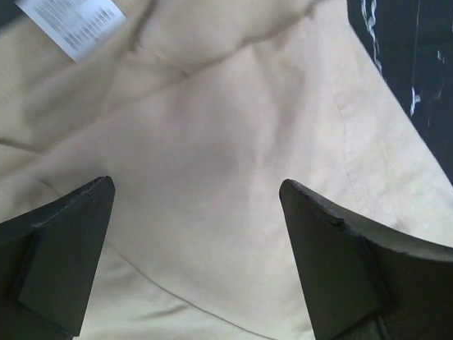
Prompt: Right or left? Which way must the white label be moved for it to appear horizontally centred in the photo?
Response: Right.

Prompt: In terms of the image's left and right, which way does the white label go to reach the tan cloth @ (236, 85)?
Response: Right.

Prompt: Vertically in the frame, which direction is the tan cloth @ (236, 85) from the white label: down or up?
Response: Down.

